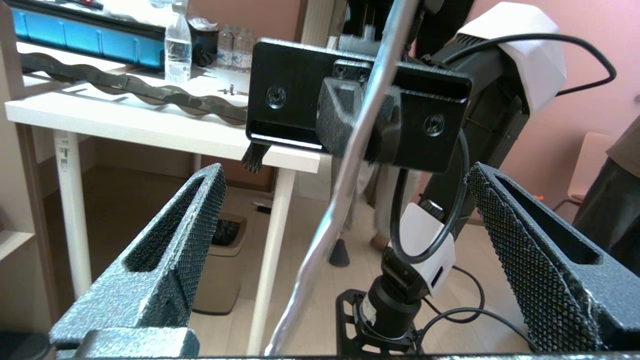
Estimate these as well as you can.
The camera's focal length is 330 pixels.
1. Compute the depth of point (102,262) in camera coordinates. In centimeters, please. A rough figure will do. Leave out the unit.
123
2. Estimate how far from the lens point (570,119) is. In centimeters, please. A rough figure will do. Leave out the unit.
201
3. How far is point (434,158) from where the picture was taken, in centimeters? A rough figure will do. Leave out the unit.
16
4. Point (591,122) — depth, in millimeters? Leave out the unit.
2006
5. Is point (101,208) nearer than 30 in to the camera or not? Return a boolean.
False
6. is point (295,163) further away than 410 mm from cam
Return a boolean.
True
